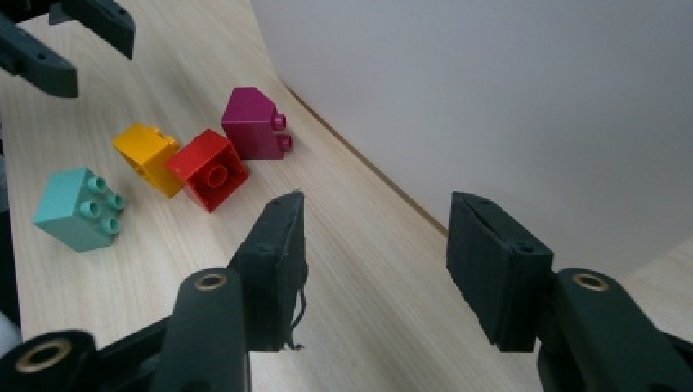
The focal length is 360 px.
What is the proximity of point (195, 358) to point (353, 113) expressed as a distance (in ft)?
0.474

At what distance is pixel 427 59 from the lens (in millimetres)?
113

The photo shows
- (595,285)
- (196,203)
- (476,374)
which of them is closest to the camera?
(595,285)

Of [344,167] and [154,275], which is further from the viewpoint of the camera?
[344,167]

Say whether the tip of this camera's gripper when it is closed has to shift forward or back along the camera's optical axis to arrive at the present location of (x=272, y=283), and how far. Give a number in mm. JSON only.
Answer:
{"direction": "back", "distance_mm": 42}

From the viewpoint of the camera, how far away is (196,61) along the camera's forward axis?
11.45 inches

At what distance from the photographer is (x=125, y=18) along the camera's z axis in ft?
0.591

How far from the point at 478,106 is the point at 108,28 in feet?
0.617

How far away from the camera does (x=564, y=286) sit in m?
0.063

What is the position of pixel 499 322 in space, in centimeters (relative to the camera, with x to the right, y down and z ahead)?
(3.2, 2.6, 7.3)

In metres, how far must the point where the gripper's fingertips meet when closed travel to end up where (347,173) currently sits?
0.098

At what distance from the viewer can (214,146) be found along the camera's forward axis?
0.611ft

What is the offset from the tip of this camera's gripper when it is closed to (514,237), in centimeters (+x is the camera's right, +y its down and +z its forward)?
(2.6, 0.2, -3.9)

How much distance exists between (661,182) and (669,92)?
0.080 ft

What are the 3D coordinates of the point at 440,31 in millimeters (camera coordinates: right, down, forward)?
(27, -47, 101)

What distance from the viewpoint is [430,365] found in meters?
0.146

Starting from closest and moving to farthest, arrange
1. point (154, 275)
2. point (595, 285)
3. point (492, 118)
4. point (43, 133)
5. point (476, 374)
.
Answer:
point (595, 285), point (492, 118), point (476, 374), point (154, 275), point (43, 133)

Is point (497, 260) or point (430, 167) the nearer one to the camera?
point (497, 260)

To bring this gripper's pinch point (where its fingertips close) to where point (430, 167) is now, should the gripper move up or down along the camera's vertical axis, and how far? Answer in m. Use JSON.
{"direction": "up", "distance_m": 0.018}

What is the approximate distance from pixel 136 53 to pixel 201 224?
0.206 meters

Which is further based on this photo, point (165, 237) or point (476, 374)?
point (165, 237)

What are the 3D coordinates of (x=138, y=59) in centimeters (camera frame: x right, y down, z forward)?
(-17.7, -11.6, 30.1)

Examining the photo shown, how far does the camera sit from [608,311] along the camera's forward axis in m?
0.058

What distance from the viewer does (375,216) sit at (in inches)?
7.47

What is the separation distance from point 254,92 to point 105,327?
144 millimetres

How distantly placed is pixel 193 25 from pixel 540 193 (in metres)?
0.335

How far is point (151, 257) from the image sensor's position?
0.614 ft
